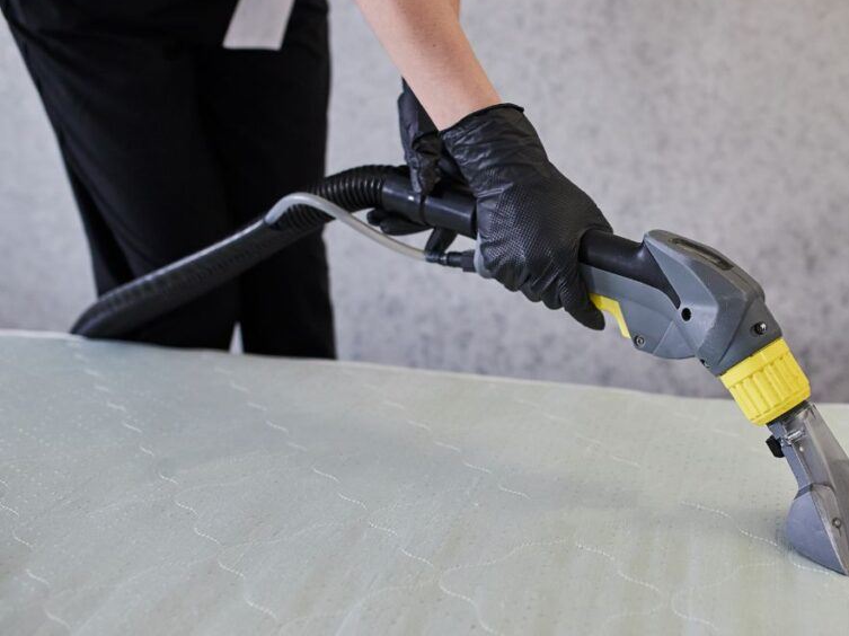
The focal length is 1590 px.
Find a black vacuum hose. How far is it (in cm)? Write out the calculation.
Pixel: (241, 253)
Opposite edges: (72, 332), (404, 173)
Size in pixels = sqrt((404 - 72)**2 + (332 - 173)**2) = 368 px
Real size ~ 29.8 cm
Depth = focal length * real size / size in pixels = 1590 * 29.8 / 368 = 128.8 cm
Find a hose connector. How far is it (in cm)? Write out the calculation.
Pixel: (767, 383)
Opposite edges: (734, 400), (799, 365)
Size in pixels = sqrt((799 - 734)**2 + (400 - 365)**2) = 74 px
Real size ~ 4.5 cm
Depth = focal length * real size / size in pixels = 1590 * 4.5 / 74 = 96.7 cm
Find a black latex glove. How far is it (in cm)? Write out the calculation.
Pixel: (524, 211)
Opposite edges: (478, 112), (586, 326)
Size in pixels = sqrt((586 - 478)**2 + (326 - 112)**2) = 240 px
Real size ~ 15.8 cm
Depth = focal length * real size / size in pixels = 1590 * 15.8 / 240 = 104.7 cm
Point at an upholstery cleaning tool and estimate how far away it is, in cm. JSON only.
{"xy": [620, 282], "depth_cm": 102.1}
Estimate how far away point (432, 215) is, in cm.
112.0
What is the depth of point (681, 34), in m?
1.464
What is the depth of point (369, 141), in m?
1.608
